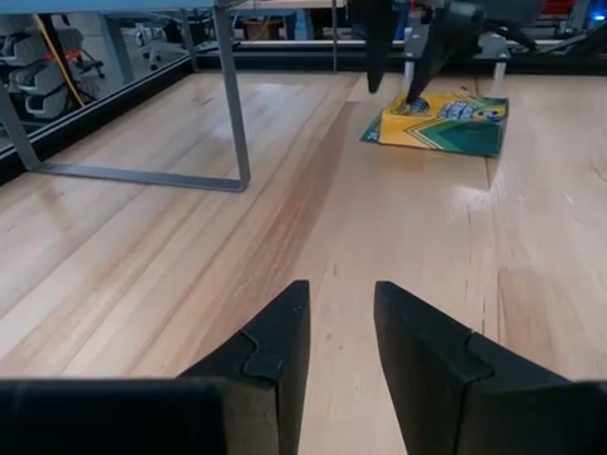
From the lens, the spot at (361, 144) is about 364 millimetres away.
The spot at (478, 239) appears at a camera distance of 246 millimetres.
In this image, the depth of the spot at (439, 394) is roughly 67 millimetres.
The nearer to the camera, of the spot at (433, 152) and the spot at (296, 411), is the spot at (296, 411).
The distance between the lens and the spot at (286, 144) is 375 millimetres.
